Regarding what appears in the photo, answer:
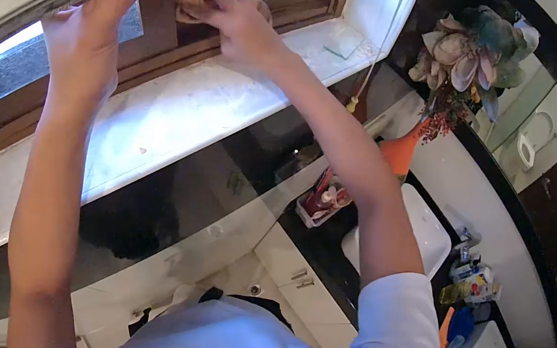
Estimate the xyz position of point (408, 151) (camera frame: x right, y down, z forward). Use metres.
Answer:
(0.507, -0.067, 1.018)

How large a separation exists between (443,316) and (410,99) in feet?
3.337

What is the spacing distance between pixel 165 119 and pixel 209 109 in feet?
0.178

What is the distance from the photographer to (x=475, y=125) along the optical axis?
1.667m

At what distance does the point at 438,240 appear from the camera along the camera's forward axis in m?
1.044

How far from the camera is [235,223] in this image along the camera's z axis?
5.803 ft

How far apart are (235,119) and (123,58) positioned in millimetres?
157

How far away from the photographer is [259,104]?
348mm

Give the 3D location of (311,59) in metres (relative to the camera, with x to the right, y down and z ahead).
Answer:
(0.057, -0.175, 0.419)

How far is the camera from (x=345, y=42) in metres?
0.457

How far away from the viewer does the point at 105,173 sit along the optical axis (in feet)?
0.854

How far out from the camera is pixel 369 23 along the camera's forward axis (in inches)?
18.08

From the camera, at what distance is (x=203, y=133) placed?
313mm

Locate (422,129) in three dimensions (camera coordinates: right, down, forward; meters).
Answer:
(0.379, -0.098, 0.669)

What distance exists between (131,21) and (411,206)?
45.77 inches

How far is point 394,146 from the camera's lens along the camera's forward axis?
1028 mm
